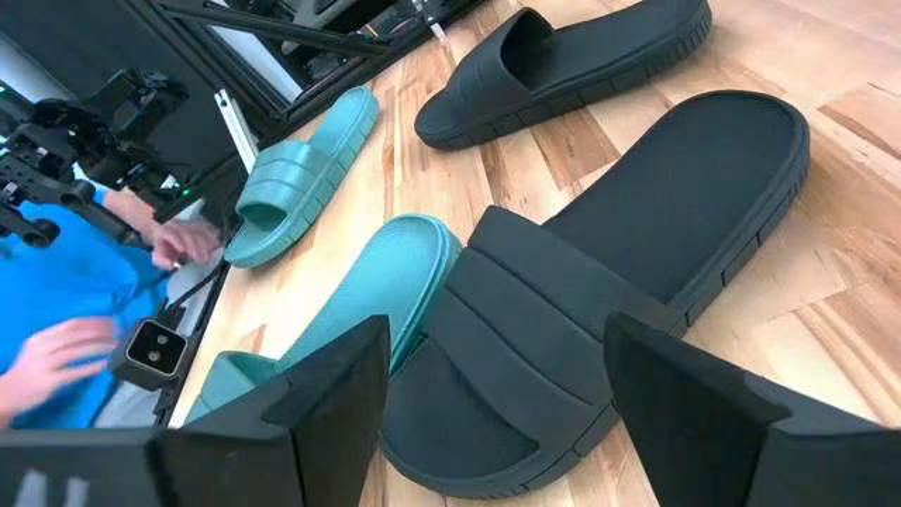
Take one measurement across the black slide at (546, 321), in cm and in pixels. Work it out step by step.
Physical size ≈ 23.6 cm
Edge pixels: (416, 481), (735, 92)
Size in pixels = √((735 − 416)² + (481 − 92)²) = 503 px
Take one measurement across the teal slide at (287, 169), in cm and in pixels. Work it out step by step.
Physical size ≈ 8.7 cm
Edge pixels: (262, 152), (330, 197)
Size in pixels = √((330 − 262)² + (197 − 152)²) = 82 px
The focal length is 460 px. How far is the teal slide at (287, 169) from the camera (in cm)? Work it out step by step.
Depth = focal length × physical size ÷ size in pixels = 460 × 8.7 ÷ 82 = 48.8 cm
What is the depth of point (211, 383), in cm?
24.7
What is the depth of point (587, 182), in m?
0.288
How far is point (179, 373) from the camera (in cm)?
40.2
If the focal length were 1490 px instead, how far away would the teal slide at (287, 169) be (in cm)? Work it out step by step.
Depth = focal length × physical size ÷ size in pixels = 1490 × 8.7 ÷ 82 = 158.1 cm
